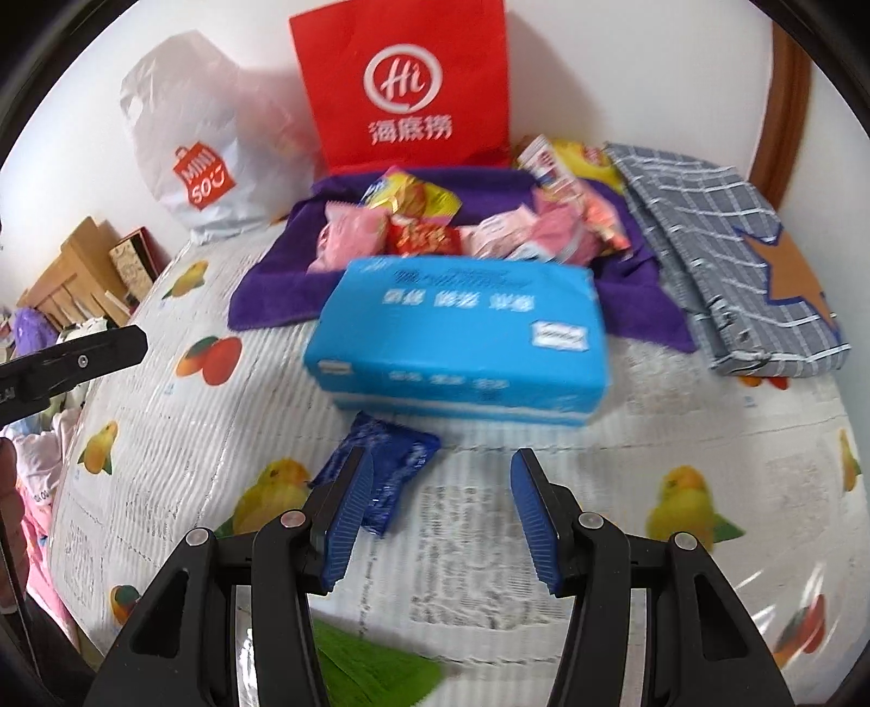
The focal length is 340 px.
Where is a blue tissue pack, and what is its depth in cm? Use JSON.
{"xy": [427, 335], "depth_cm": 16.1}
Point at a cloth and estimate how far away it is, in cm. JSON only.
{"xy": [276, 293], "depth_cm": 23.9}
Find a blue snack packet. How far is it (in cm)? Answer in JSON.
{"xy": [400, 450], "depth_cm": 16.8}
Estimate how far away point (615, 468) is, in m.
0.168
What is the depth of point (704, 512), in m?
0.141
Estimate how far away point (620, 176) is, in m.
0.314
